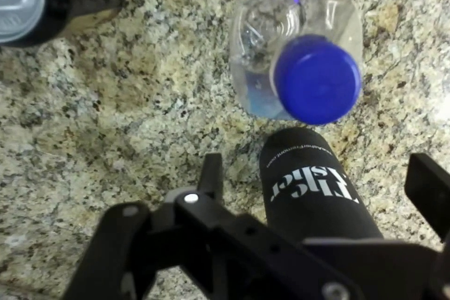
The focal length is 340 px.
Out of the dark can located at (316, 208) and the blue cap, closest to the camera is the blue cap.
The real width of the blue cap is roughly 3.2 centimeters.
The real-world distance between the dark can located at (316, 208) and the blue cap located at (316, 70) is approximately 11.5 centimeters.
